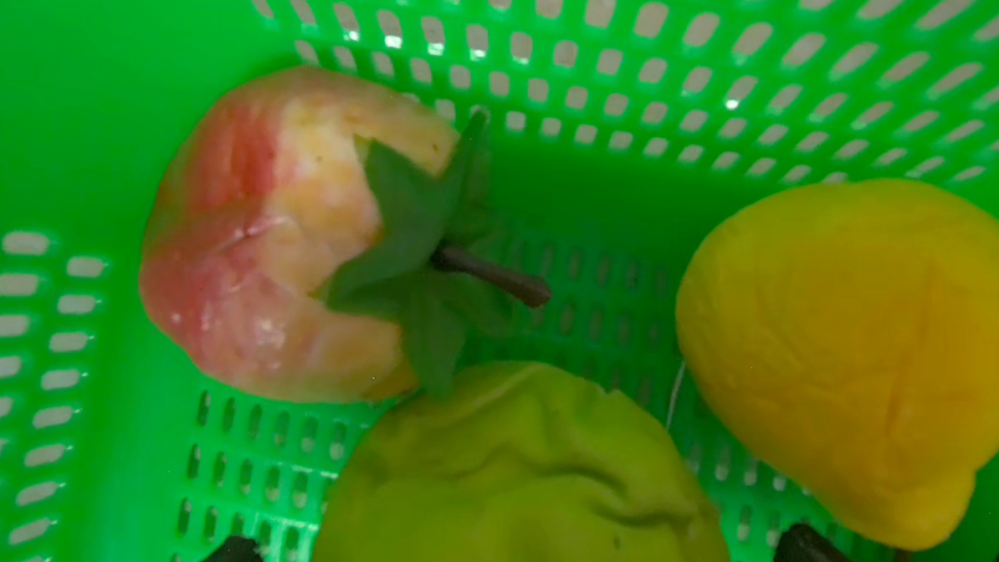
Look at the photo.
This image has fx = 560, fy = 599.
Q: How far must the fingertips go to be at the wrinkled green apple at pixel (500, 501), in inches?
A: Roughly 1.0 inches.
